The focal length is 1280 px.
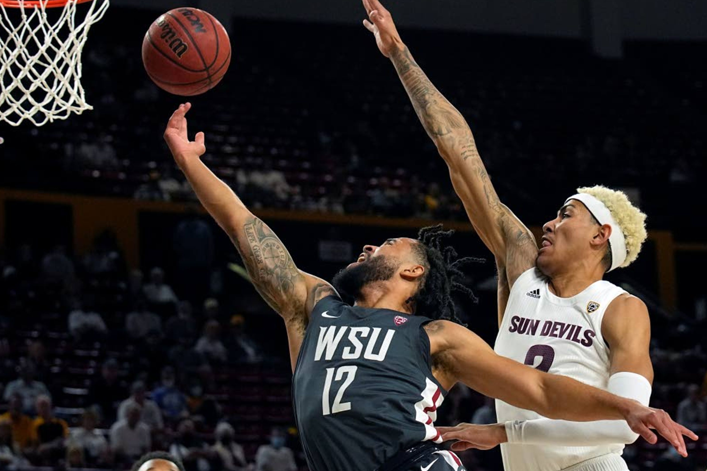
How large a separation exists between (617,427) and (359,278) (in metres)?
0.92

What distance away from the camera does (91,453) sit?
10.5 metres

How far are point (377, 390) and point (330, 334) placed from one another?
25 centimetres

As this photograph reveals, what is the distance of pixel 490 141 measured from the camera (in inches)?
828

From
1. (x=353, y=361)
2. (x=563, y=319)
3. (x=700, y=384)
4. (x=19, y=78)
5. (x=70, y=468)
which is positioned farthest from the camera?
(x=700, y=384)

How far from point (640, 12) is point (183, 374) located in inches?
602

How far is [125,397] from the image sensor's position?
12268mm

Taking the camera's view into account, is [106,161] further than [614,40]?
No

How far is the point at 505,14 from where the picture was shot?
24.3 meters

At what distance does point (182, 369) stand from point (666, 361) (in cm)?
657

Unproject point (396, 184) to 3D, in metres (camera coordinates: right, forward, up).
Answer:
(0.63, 18.79, 0.75)

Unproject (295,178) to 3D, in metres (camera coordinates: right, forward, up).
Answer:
(-0.82, 18.37, 0.81)

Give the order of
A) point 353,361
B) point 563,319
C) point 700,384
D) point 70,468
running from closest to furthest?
point 353,361, point 563,319, point 70,468, point 700,384

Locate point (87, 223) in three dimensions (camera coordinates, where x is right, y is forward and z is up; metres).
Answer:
(-3.47, 16.73, 0.16)

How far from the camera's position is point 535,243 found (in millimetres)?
4812

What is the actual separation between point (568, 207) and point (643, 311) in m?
0.51

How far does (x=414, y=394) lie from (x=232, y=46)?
1937cm

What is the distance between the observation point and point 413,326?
150 inches

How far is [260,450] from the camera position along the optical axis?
1137 cm

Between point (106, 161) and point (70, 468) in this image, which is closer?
point (70, 468)

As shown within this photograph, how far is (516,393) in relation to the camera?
369 centimetres

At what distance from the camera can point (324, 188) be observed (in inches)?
723

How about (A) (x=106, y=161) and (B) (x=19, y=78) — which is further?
(A) (x=106, y=161)
